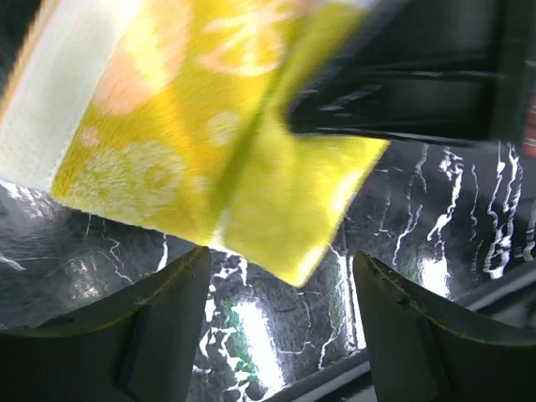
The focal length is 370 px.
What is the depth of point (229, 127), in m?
0.146
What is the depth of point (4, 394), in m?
0.047
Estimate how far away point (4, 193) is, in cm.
13.8
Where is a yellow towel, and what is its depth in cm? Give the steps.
Pixel: (150, 92)
Edge pixels: (32, 27), (382, 150)
Apparent span = sqrt((382 - 32)^2 + (150 - 27)^2) = 371 px
Real span: about 13.4 cm
Distance = focal length * real span / apparent span = 370 * 13.4 / 371 = 13.4 cm
